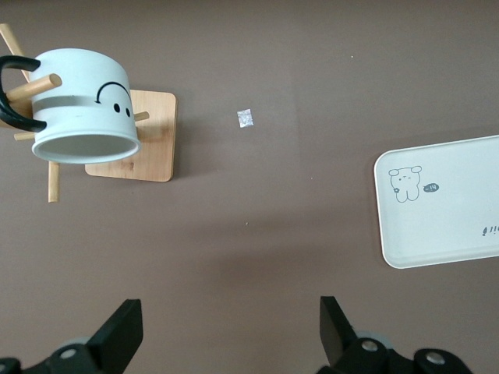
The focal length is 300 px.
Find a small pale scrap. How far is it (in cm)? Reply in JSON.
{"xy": [245, 119], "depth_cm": 54.5}
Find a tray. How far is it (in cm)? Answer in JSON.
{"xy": [444, 204], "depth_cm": 54.6}
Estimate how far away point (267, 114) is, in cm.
54.2
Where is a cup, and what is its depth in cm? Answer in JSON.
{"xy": [82, 104], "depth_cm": 26.5}
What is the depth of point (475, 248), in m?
0.551
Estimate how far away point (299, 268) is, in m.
0.568
